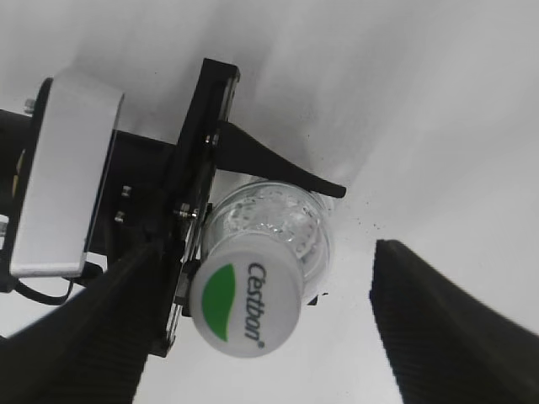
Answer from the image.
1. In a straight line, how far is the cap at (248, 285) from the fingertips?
About 14 mm from the cap at (248, 285).
